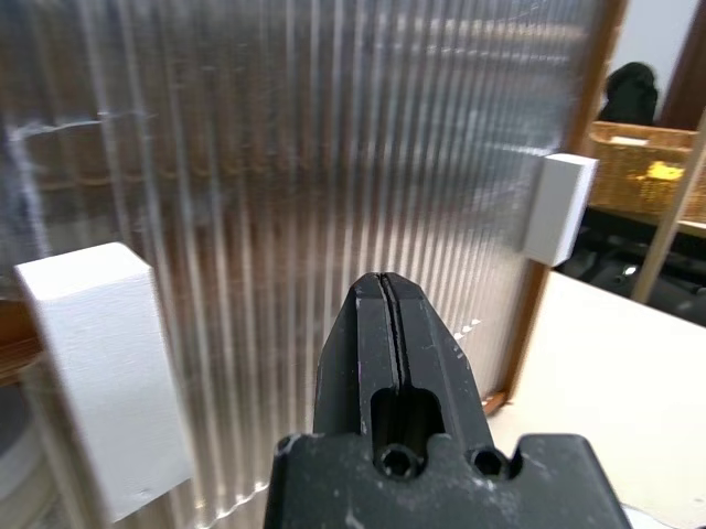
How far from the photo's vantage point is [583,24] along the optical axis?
19.0 centimetres

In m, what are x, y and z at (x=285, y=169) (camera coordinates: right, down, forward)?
(-0.018, -0.026, 0.116)

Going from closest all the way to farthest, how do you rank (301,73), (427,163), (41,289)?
1. (41,289)
2. (301,73)
3. (427,163)

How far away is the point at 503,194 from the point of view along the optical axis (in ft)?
0.66

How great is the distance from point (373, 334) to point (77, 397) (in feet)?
0.18

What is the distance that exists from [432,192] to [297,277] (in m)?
0.06

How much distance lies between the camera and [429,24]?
0.439 feet

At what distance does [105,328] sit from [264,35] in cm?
7.3

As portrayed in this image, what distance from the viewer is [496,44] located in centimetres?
15.8

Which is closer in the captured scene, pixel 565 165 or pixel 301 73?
pixel 301 73

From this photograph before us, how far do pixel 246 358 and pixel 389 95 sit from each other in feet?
0.30

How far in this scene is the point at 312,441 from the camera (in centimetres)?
6.4

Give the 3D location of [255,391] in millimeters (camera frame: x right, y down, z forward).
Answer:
(-32, 41, 142)

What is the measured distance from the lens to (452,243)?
18.8 cm

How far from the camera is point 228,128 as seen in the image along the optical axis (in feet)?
0.34

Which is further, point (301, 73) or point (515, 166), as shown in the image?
point (515, 166)

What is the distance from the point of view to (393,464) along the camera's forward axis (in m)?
0.06

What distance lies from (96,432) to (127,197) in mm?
48

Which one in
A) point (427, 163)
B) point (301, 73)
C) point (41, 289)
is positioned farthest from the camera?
point (427, 163)

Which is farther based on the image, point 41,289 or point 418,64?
point 418,64

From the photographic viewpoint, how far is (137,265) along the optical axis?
3.33 inches

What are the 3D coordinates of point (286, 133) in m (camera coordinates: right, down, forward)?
(-0.017, -0.034, 0.113)

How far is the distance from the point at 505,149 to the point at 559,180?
4.3cm
